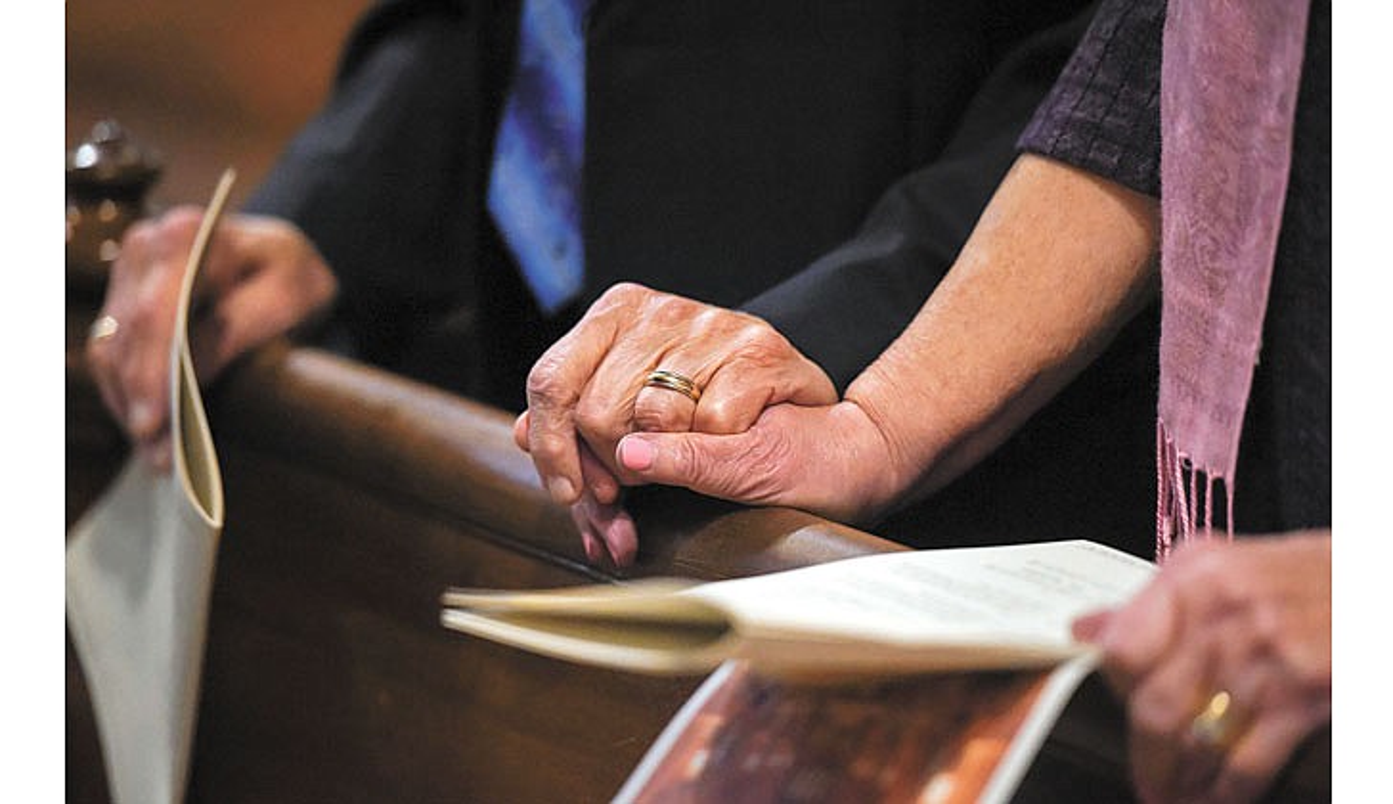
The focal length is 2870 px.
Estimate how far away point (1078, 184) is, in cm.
116.8
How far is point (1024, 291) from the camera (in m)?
1.171
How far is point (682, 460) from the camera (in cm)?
109.5
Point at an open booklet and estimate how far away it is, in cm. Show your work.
Location: (827, 615)
Opposite edges: (448, 626), (1154, 569)
Size in the image = √((1154 - 448)² + (626 - 569)²) = 708 px
Actual size ≈ 22.0 cm
Distance = focal length × actual size / size in the image = 2870 × 22.0 / 708 = 89.2 cm
